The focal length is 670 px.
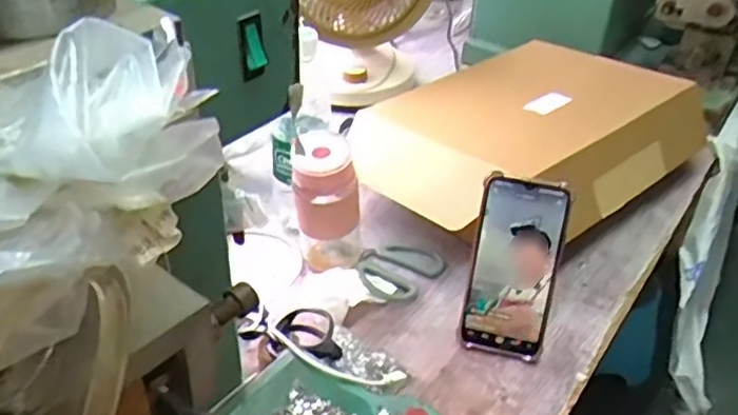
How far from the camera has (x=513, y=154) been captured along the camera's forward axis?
1.241 m

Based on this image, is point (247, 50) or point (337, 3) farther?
point (337, 3)

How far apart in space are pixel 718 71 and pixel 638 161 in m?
0.316

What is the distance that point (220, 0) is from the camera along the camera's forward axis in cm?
28.7

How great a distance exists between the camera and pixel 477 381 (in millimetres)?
618

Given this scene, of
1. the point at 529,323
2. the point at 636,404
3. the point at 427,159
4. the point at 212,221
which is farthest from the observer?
the point at 636,404

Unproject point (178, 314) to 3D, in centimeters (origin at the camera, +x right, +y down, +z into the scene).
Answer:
(-6.0, 3.4, 21.3)

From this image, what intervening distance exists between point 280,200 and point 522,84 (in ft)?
1.757

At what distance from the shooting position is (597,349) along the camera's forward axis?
25.58 inches

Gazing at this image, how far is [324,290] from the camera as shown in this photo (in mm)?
682

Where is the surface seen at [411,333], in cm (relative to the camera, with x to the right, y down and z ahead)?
(4.2, 12.4, 65.9)

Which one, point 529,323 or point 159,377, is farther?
point 529,323

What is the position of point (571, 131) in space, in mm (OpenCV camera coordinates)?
(338, -127, 1117)

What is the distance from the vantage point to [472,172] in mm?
695

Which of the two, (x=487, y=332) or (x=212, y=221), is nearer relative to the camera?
(x=212, y=221)

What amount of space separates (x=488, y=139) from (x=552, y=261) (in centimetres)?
66.3

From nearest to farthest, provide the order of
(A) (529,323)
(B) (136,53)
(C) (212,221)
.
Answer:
(B) (136,53) < (C) (212,221) < (A) (529,323)

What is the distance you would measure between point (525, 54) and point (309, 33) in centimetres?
51.9

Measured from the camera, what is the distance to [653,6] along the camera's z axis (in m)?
1.090

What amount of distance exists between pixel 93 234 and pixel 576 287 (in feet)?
2.173

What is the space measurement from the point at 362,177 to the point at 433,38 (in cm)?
61.0

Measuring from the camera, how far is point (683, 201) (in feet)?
2.823

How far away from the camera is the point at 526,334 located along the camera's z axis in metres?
0.625
